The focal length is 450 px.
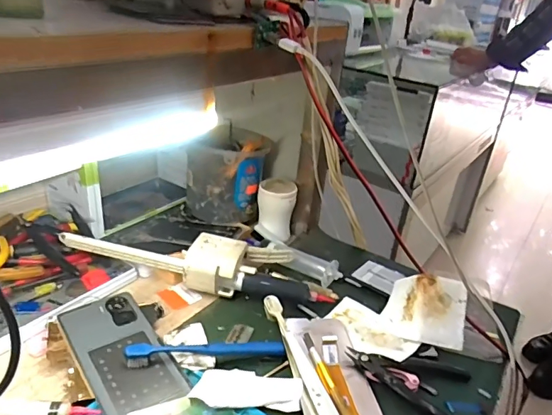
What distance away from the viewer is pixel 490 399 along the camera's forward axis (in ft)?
1.41

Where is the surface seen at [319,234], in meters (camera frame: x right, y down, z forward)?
(0.065, 0.040, 0.671)

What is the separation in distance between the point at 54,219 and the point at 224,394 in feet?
1.21

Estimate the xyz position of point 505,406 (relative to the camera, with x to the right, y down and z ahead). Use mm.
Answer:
(252, 219, 495)

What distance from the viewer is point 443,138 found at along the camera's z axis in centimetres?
134.9

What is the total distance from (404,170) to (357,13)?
0.46 metres

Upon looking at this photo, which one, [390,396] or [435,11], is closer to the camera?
[390,396]

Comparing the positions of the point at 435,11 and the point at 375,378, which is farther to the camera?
the point at 435,11

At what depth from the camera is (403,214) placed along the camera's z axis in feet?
4.12

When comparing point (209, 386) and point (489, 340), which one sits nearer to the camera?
point (209, 386)

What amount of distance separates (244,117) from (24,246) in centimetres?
35.2

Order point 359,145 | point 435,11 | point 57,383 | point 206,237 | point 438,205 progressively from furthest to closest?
point 438,205 > point 435,11 > point 359,145 > point 206,237 > point 57,383

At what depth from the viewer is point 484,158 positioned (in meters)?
2.14

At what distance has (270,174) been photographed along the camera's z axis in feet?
2.31

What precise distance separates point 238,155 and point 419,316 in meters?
0.30

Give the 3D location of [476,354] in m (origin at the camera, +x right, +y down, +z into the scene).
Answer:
(0.216, 0.158, 0.486)

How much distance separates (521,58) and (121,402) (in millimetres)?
1588

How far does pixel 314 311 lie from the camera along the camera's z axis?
51.5cm

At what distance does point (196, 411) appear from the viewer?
1.252 ft

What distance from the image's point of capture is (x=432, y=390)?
434 mm

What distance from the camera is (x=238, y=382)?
0.42 m

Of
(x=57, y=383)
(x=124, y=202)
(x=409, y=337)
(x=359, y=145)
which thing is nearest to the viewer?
(x=57, y=383)

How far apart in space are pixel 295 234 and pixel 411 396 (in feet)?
1.01
